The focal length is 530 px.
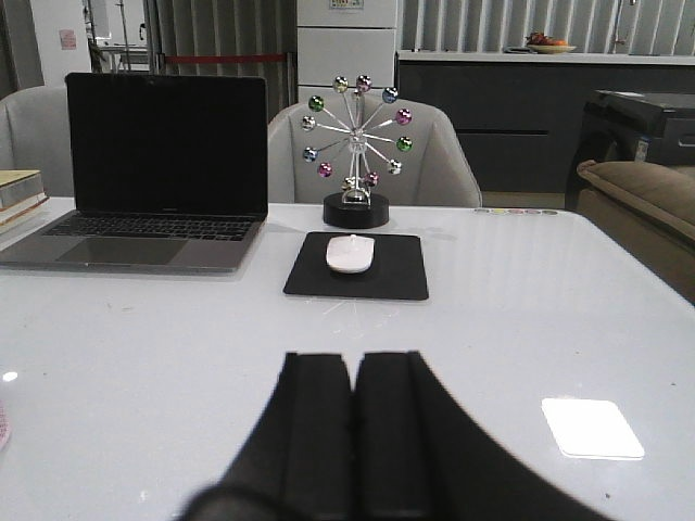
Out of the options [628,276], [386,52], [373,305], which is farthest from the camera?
[386,52]

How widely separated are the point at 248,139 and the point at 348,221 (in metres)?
0.19

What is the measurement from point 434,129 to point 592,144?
1226 millimetres

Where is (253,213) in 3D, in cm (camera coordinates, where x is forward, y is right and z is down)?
(82.2, -13.9, -5.3)

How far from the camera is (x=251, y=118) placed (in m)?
0.79

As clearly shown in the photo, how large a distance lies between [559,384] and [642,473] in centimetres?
9.9

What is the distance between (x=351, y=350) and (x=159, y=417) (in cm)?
17.3

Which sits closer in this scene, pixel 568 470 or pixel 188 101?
pixel 568 470

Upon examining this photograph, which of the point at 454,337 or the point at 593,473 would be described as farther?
the point at 454,337

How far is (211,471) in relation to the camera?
35.4 cm

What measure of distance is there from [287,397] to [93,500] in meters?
0.30

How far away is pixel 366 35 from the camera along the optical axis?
2999 millimetres

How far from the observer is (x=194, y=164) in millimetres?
813

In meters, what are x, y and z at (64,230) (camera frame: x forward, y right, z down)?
(0.742, -0.384, -0.024)

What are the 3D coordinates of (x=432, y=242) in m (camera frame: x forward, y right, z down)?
(0.752, 0.125, -0.007)

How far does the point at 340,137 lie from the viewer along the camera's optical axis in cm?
108.0

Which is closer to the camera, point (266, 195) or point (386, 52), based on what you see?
point (266, 195)

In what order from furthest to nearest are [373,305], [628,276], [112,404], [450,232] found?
1. [450,232]
2. [628,276]
3. [373,305]
4. [112,404]

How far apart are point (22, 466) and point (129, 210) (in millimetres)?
529

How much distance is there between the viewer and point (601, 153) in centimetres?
190.4

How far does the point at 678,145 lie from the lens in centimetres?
160.8

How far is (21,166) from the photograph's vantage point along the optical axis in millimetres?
1158

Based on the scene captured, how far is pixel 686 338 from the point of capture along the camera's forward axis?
520 millimetres
